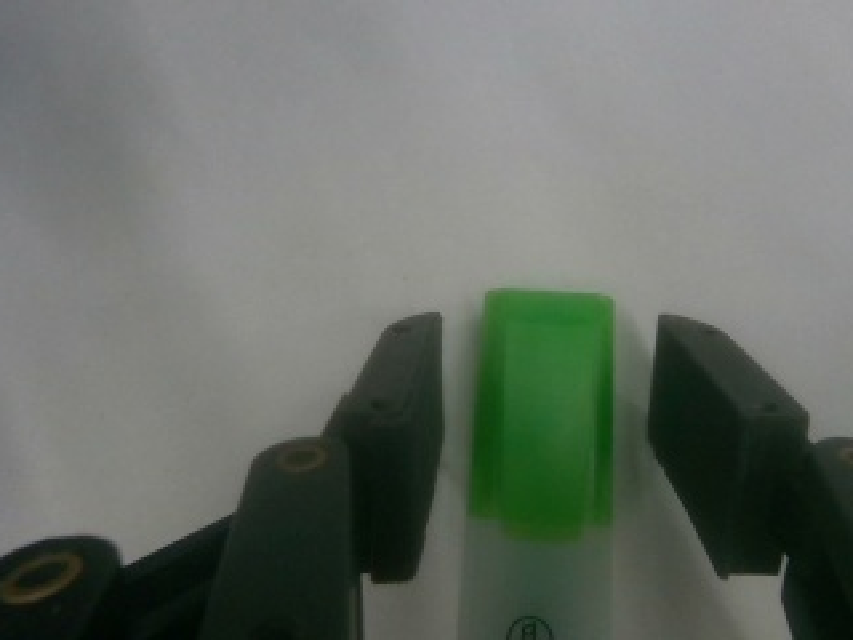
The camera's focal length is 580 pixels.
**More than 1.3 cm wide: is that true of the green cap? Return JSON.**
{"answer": true}

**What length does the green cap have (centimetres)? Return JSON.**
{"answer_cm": 4.3}

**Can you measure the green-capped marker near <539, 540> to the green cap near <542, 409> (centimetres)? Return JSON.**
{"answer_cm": 2.2}

